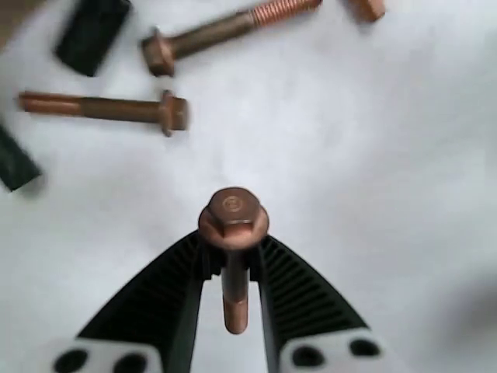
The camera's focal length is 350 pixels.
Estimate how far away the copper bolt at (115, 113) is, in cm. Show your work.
Real size ≈ 6.6 cm
Endpoints: (42, 113), (187, 113)
Apparent size = 187 - 42 = 145 px
Distance from the camera = focal length * real size / apparent size = 350 * 6.6 / 145 = 15.9 cm
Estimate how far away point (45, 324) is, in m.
0.219
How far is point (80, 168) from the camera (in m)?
0.175
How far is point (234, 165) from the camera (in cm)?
17.4
